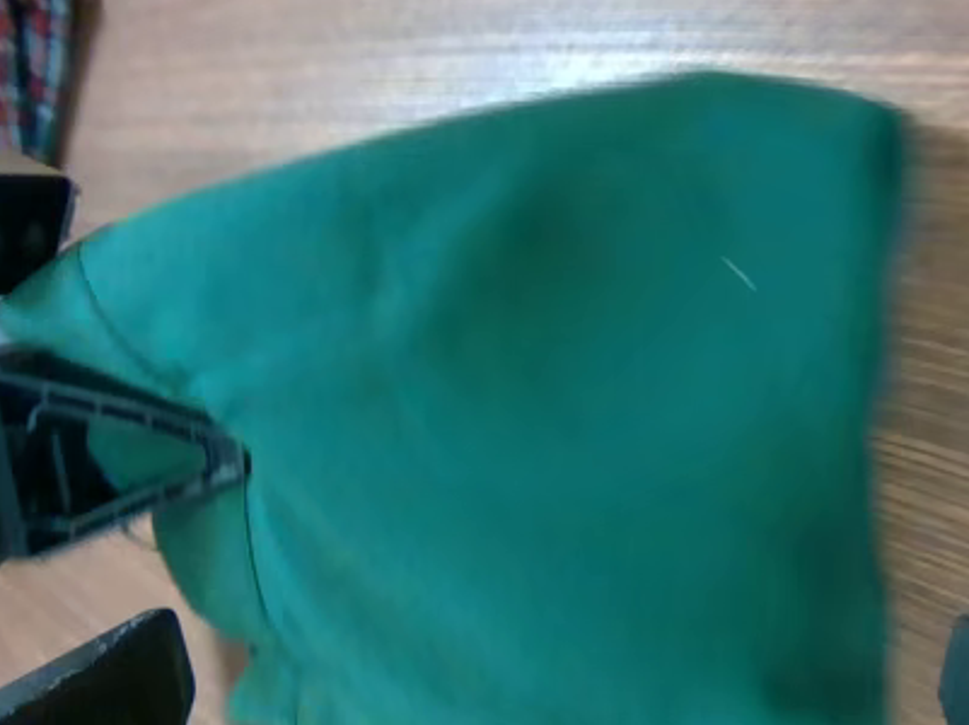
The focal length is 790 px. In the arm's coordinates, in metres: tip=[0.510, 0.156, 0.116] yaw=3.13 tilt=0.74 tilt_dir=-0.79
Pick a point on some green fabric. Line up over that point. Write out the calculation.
Green fabric: at (513, 317)
Going straight down, the gripper lands at: (845, 534)
Offset right in the picture ≈ -0.081 m
Offset up in the picture ≈ 0.056 m
Picture right, in the arm's axes = (cos(yaw), sin(yaw)) = (cos(3.13), sin(3.13)) = (-1.000, 0.012)
Picture up, in the arm's axes = (-sin(yaw), cos(yaw)) = (-0.012, -1.000)
Move = offset right × picture right + offset up × picture up = -0.081 × (-1.000, 0.012) + 0.056 × (-0.012, -1.000) = (0.080, -0.057) m
Target = tip + move = (0.510, 0.156) + (0.080, -0.057) = (0.590, 0.099) m
Distance to move = √(0.080² + (-0.057)²) = 0.098 m
Lined up already (within 0.02 m)? 0.098 ≥ 0.02, so no
